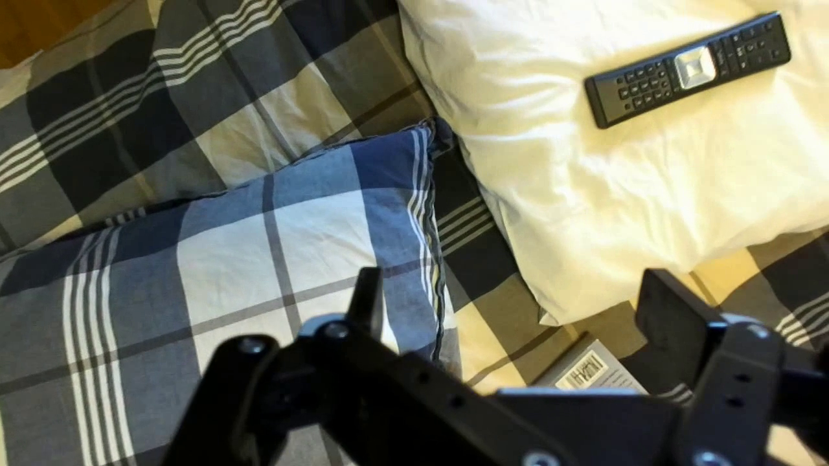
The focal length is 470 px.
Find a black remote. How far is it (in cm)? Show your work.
Location: (747, 49)
Edge pixels: (590, 105), (785, 35)
Apparent size = sqrt((785 - 590)^2 + (105 - 35)^2) = 207 px
Real size: about 19.8 cm
Distance from the camera = focal length * real size / apparent size = 470 * 19.8 / 207 = 45.0 cm
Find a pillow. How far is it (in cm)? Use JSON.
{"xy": [666, 189], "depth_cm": 48.3}
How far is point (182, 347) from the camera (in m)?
0.377
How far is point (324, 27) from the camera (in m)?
0.505
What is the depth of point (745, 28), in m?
0.459
